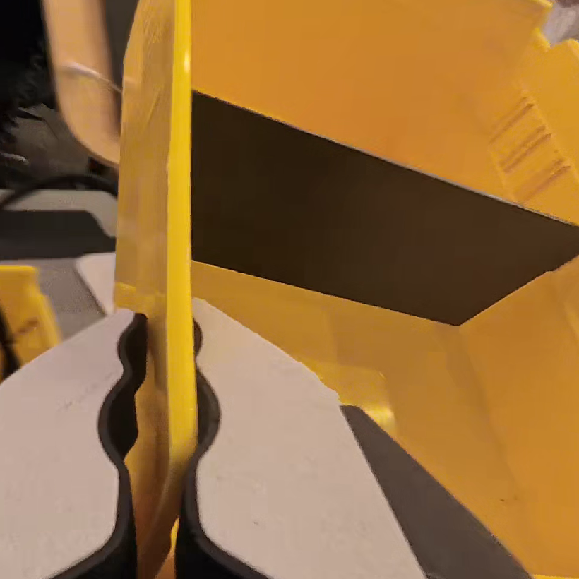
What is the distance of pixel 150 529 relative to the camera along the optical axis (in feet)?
0.341

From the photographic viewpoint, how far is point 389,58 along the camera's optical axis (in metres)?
0.343

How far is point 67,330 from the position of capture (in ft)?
1.577

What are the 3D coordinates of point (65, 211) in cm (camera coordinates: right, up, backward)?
(-28.5, 9.5, -68.1)

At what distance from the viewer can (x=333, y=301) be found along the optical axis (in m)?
0.277

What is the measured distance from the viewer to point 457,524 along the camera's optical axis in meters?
0.077

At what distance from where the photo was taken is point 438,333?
30.1 cm

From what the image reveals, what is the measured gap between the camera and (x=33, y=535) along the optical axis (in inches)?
2.48

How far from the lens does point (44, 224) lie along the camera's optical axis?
2.075 ft

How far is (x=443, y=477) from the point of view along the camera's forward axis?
0.250 meters
